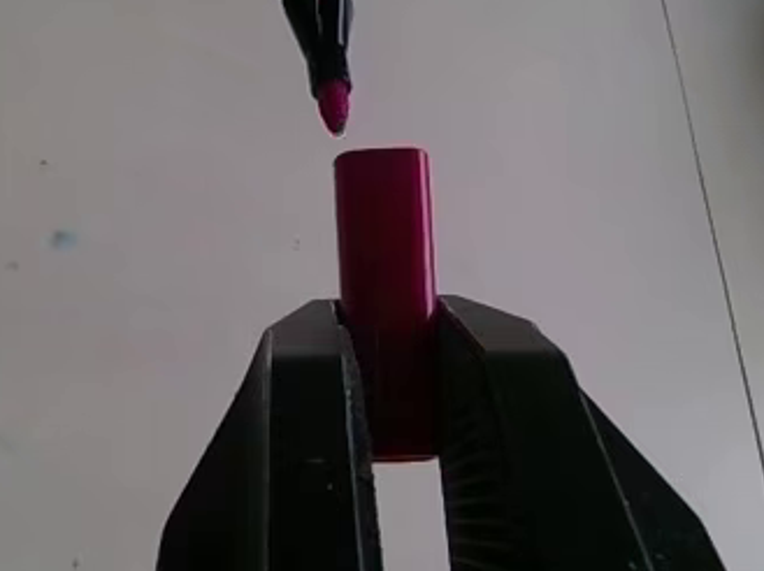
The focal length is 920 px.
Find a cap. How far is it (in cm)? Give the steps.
Position in the image: (384, 254)
Edge pixels: (379, 150), (399, 461)
Size in the image = √((399 - 379)² + (461 - 150)²) = 312 px
Physical size ≈ 3.4 cm
Distance = focal length · physical size / size in the image = 920 · 3.4 / 312 = 10.0 cm
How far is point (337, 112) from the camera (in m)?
0.12
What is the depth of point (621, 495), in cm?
6.6
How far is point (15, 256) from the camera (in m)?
0.17
